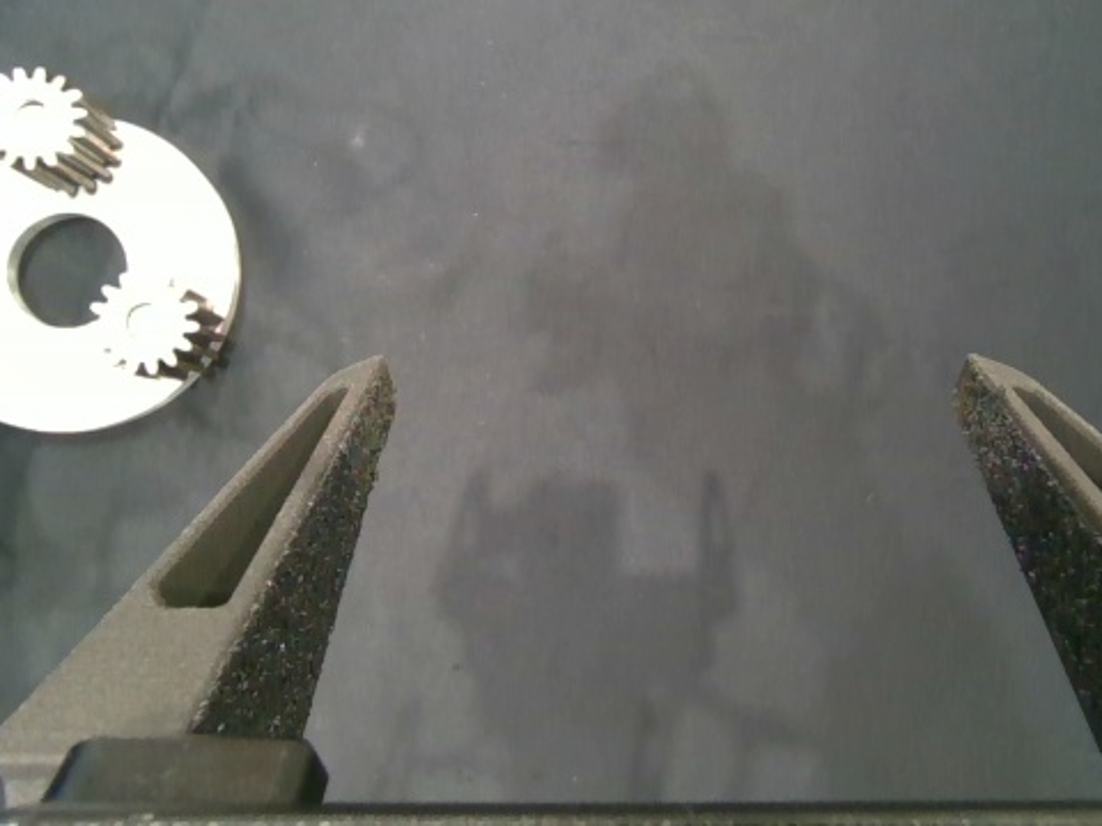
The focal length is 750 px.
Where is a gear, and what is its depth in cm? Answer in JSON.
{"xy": [47, 129], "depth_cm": 29.2}
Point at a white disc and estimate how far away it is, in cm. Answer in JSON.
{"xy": [30, 375], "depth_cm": 31.1}
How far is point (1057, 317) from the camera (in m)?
0.35
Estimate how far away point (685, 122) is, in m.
0.34
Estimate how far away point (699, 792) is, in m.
0.32
